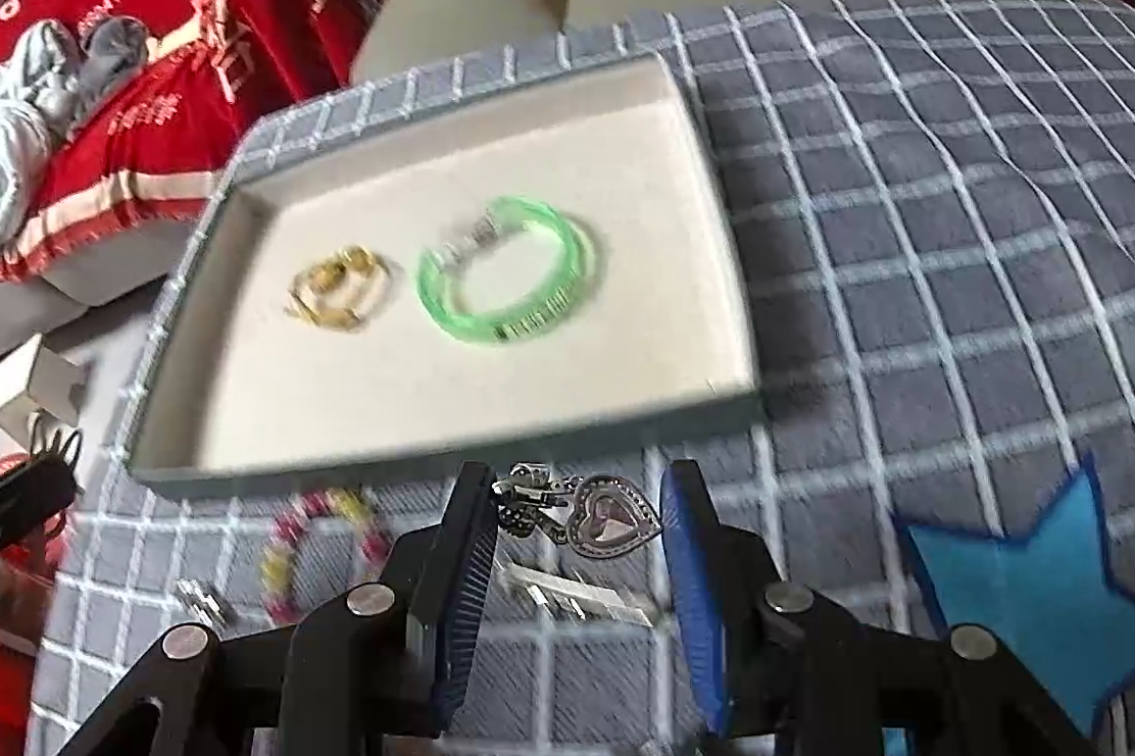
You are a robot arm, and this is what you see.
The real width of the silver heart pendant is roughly 1.8 cm.
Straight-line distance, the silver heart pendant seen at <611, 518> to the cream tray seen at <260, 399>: 23.2 cm.
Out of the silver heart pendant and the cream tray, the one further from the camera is the cream tray.
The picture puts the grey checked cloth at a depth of 22.2 cm.
